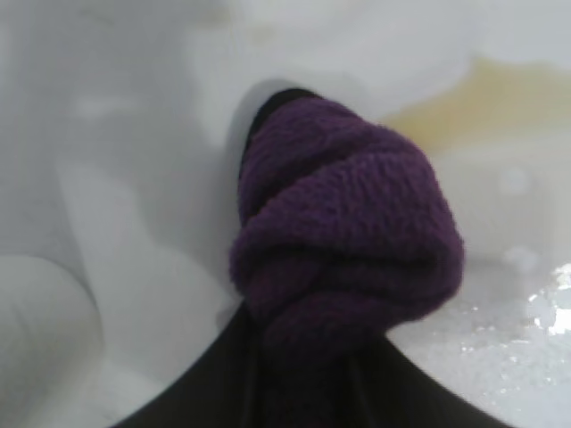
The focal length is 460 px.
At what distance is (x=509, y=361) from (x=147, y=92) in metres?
0.13

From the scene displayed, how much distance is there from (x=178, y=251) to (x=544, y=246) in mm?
107

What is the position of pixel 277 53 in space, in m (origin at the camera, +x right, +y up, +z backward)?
(-0.003, 0.044, -0.133)

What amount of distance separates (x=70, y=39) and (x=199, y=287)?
3.33 inches

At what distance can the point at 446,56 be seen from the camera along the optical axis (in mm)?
130

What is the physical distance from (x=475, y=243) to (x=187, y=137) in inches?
3.54

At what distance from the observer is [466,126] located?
5.16 inches

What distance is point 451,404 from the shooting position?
68mm

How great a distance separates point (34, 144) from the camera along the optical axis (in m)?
0.14

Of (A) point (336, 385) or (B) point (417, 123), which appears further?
(B) point (417, 123)

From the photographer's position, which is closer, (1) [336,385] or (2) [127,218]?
(1) [336,385]

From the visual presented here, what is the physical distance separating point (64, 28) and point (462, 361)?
15.4 cm

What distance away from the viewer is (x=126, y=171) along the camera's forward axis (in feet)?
0.46

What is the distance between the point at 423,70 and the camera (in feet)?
0.43

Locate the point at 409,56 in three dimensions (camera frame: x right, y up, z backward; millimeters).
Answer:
(34, 42, -131)

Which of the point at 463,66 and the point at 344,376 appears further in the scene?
the point at 463,66

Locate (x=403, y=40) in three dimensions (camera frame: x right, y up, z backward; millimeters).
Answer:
(33, 46, -130)

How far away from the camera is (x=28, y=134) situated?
14.2cm

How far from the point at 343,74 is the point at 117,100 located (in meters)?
0.07

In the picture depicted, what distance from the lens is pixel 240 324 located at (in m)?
0.10

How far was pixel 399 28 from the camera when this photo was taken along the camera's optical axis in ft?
0.43
